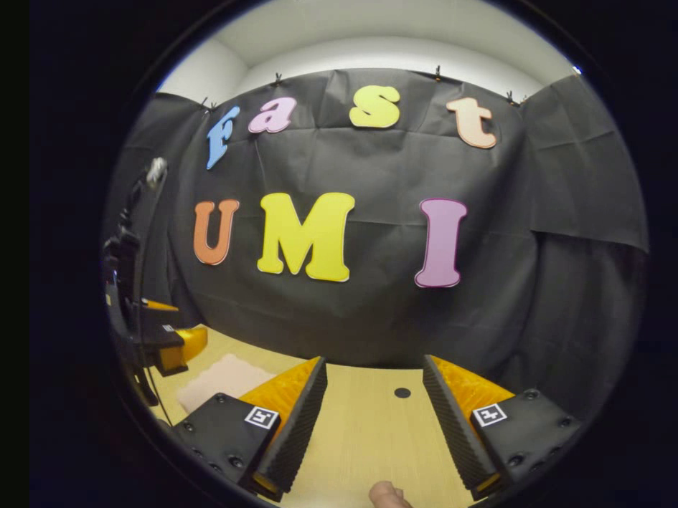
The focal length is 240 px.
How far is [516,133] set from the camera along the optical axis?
2.046 ft

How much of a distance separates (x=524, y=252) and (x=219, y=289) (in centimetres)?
126.3

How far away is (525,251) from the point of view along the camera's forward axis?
683mm

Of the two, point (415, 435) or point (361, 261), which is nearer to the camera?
point (415, 435)

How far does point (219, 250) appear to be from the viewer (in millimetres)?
910

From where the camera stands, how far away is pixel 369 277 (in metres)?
0.745

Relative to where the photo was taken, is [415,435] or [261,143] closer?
[415,435]

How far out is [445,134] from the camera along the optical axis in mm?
689

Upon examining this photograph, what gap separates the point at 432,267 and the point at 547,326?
576 mm

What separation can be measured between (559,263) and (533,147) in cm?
54.8

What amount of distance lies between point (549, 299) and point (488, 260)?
0.336 metres

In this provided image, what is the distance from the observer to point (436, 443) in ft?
1.185

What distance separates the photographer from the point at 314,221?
777 mm

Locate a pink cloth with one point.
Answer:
[223,380]

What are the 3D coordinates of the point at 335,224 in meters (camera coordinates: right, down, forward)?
(-0.012, -0.110, 0.762)

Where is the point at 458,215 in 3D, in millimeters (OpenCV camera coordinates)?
(376, -151, 681)

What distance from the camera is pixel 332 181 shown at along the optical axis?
30.02 inches
